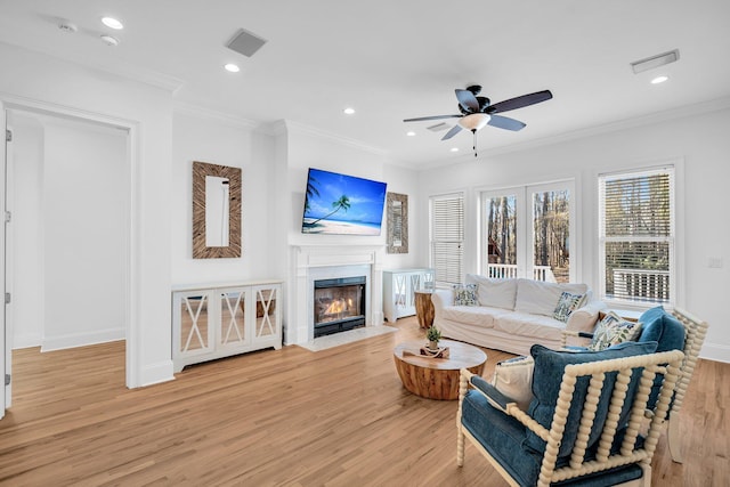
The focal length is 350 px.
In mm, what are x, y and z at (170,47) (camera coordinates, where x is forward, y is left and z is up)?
(2805, 1578, 1592)

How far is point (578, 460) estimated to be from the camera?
1.42m

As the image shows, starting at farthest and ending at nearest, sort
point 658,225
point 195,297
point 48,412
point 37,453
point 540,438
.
point 658,225 > point 195,297 > point 48,412 > point 37,453 > point 540,438

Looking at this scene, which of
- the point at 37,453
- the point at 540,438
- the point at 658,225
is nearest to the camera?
the point at 540,438

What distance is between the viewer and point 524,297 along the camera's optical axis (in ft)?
15.2

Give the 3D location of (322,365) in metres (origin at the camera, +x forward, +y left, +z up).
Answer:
(3.81, 0.47, -1.34)

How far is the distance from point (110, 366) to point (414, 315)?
4527mm

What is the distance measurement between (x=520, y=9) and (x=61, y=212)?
17.7ft

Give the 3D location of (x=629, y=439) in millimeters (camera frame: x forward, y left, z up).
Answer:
(1528, -1168, -868)

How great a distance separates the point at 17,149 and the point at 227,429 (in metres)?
4.50

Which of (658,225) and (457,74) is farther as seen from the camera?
(658,225)

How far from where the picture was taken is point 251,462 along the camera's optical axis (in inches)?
84.4

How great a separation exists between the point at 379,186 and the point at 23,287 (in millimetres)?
4844

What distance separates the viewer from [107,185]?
464cm

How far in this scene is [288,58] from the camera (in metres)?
2.98

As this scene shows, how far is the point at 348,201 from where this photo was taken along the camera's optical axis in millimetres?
5078

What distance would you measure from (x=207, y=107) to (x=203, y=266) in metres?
1.89

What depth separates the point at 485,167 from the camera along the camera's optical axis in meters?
5.93

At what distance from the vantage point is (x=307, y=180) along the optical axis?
4668 millimetres

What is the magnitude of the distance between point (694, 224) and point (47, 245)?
25.5 ft

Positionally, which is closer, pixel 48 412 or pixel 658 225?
pixel 48 412

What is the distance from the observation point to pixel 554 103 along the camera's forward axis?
3.89 m

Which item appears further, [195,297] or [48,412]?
[195,297]
